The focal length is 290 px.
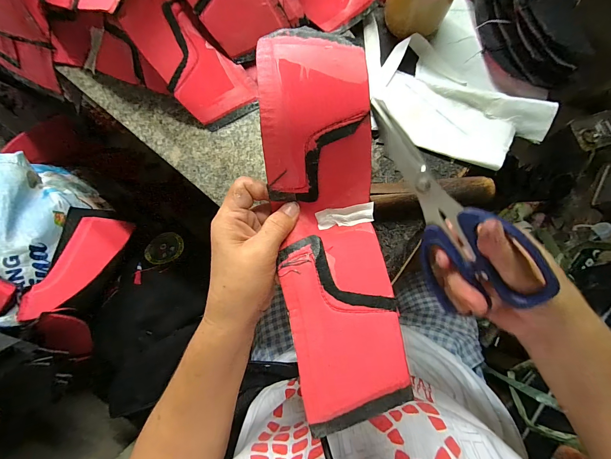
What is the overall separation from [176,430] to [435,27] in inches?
20.20

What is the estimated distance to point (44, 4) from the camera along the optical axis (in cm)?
31.7

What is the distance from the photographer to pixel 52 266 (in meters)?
0.41

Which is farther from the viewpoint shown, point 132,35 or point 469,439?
point 132,35

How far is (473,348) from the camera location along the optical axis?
47.0 cm

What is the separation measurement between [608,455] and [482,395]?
12.8 centimetres

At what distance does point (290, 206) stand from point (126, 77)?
25.6cm

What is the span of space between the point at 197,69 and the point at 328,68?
0.19 m

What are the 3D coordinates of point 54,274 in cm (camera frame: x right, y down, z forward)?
(-35.0, 6.2, 40.7)

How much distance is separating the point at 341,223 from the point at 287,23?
245 millimetres

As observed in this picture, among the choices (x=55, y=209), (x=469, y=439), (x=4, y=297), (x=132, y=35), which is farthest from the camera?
(x=55, y=209)

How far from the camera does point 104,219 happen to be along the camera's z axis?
1.570 feet

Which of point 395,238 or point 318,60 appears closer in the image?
point 318,60

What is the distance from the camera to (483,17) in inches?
14.56

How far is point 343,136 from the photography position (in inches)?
8.52

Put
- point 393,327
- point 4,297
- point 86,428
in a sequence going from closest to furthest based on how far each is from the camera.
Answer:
1. point 393,327
2. point 4,297
3. point 86,428

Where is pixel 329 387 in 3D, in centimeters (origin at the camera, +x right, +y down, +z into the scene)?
(1.6, 10.6, 19.6)

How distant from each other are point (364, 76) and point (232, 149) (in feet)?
0.59

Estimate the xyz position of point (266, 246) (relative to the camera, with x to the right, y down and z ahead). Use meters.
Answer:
(-0.031, 0.014, 0.228)

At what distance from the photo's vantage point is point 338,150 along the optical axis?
0.732 ft

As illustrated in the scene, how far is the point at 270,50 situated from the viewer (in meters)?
0.21

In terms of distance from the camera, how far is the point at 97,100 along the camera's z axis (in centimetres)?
34.0
